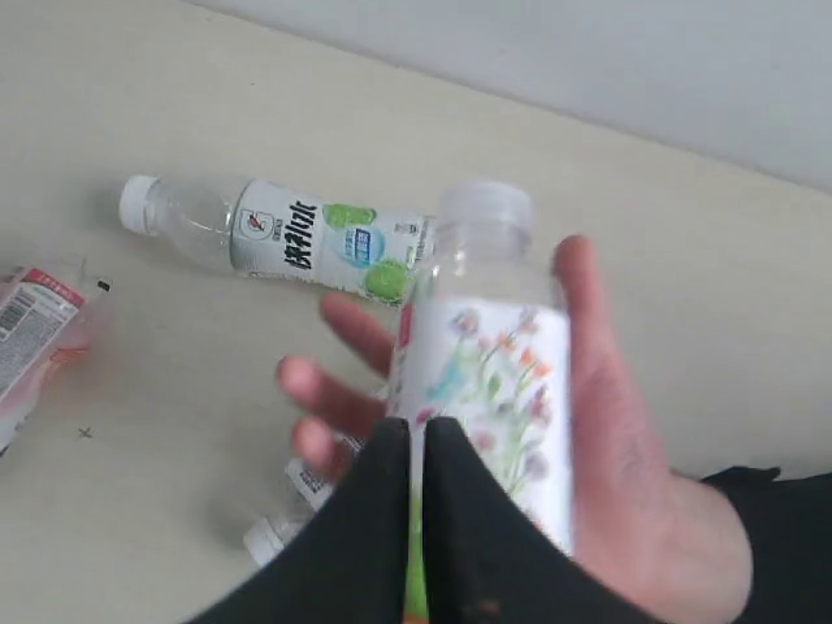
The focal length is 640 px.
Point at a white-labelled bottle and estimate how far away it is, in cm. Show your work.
Pixel: (252, 228)
Edge pixels: (265, 278), (282, 187)
Size in the image = sqrt((282 - 265)^2 + (278 - 187)^2) = 93 px
True size: about 6.3 cm
Depth = focal length * true size / size in the image = 640 * 6.3 / 93 = 43.4 cm
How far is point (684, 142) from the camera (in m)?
0.550
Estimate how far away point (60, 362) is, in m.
0.401
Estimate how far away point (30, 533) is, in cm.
38.8
